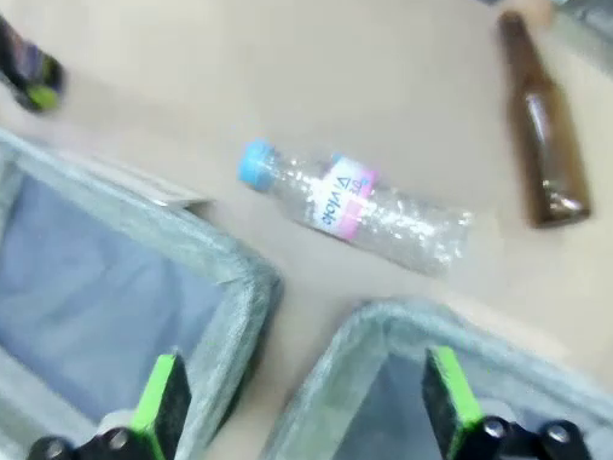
1. What's the distance to the spot at (300, 383) from the camera position? (Unit: millimeters)
320 millimeters
2. Guess how far the spot at (61, 149) is from the lens. (Unit: millimeters)
359 millimeters
3. Guess how far the spot at (270, 150) is from the lens. (Unit: millimeters)
313 millimeters
4. Give the depth of the spot at (568, 75) relative to the camera. (Unit: millimeters)
352 millimeters
5. How far do you reckon the spot at (351, 26) is from the spot at (300, 383)? (Unit: millimeters)
307 millimeters
6. Please report the distance between the lens and the spot at (584, 355). (Unit: millimeters)
310 millimeters
7. what depth is the spot at (314, 214) at
(Unit: millimeters)
297 millimeters
8. Estimate the camera's range to the spot at (351, 26). (Unit: millimeters)
365 millimeters
